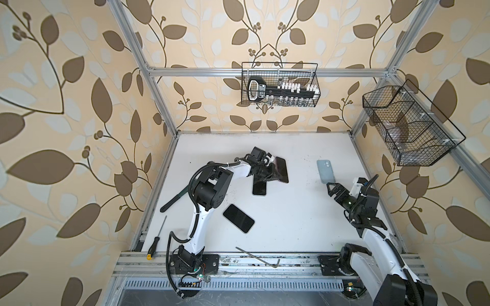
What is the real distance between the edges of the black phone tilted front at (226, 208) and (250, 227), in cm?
14.2
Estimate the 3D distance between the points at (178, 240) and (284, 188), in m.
0.537
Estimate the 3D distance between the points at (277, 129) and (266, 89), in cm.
44.8
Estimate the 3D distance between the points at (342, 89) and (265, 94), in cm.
46.9
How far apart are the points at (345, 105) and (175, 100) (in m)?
0.987
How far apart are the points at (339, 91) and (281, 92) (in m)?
0.400
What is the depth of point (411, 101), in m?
0.769
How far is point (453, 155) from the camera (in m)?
0.613
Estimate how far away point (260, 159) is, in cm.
87.4
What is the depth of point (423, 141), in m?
0.717
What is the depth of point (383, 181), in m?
0.986
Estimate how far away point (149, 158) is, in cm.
99.6
